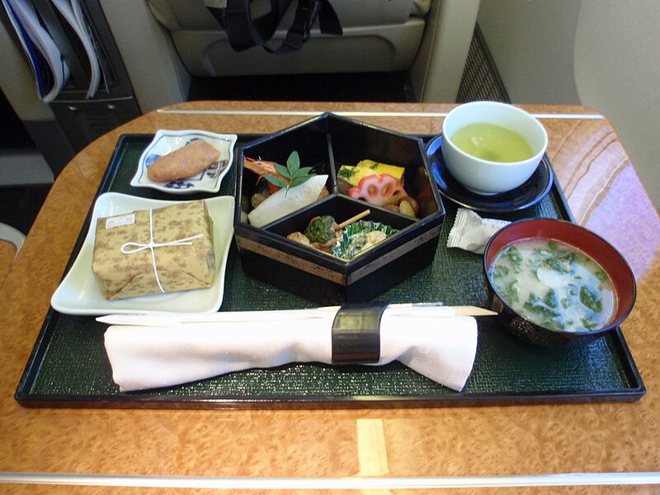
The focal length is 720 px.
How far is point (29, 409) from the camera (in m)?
0.417
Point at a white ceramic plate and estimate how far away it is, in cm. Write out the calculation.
Position in the image: (182, 301)
Opposite edges: (50, 299), (230, 243)
Size in the image = sqrt((230 - 50)^2 + (299 - 243)^2) = 189 px
True size ≈ 12.1 cm
Depth = focal length * true size / size in the image = 720 * 12.1 / 189 = 46.1 cm
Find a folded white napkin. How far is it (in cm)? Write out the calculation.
Position in the image: (286, 344)
Opposite edges: (108, 351), (474, 337)
Size in the image = sqrt((474 - 108)^2 + (351 - 337)^2) = 366 px
True size ≈ 21.1 cm
Depth = focal length * true size / size in the image = 720 * 21.1 / 366 = 41.5 cm
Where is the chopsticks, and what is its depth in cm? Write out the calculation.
Position in the image: (281, 316)
Opposite edges: (96, 319), (496, 313)
Size in the image = sqrt((496 - 96)^2 + (319 - 313)^2) = 400 px
True size ≈ 23.5 cm
Depth = focal length * true size / size in the image = 720 * 23.5 / 400 = 42.3 cm
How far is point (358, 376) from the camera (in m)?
0.424
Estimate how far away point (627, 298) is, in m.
0.422
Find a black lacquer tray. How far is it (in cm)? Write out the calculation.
Position in the image: (337, 387)
Opposite edges: (40, 337), (629, 352)
Size in the image = sqrt((629 - 40)^2 + (352 - 337)^2) = 589 px
True size ≈ 35.0 cm
Depth = focal length * true size / size in the image = 720 * 35.0 / 589 = 42.8 cm
